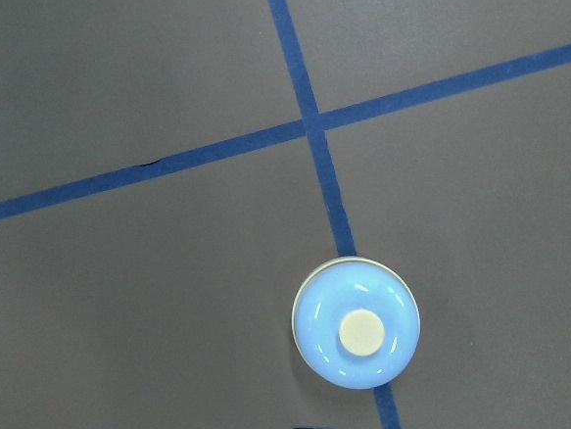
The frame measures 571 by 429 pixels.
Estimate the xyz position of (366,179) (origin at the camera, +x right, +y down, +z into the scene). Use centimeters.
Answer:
(4.4, -1.9, 24.7)

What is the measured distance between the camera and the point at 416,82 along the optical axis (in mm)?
247

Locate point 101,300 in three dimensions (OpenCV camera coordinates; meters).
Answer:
(-0.104, 0.048, 0.253)

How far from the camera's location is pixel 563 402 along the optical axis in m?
0.232

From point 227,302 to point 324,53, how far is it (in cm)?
14.8

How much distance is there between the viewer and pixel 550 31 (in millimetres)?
243

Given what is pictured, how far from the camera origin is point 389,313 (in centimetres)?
22.0

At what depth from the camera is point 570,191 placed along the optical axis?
0.238 metres

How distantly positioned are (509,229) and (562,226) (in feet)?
0.087

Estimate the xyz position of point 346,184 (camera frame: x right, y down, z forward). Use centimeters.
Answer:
(3.3, -1.6, 24.7)

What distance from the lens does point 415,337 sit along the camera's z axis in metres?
0.227

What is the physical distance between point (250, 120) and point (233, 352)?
0.128 m

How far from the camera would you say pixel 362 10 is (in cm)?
25.2

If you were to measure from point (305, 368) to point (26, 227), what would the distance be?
7.00 inches

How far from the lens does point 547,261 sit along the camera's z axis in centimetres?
23.7

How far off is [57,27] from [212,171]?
0.129m

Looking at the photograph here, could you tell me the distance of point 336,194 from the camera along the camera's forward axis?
0.806 ft

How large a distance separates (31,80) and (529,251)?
11.64 inches
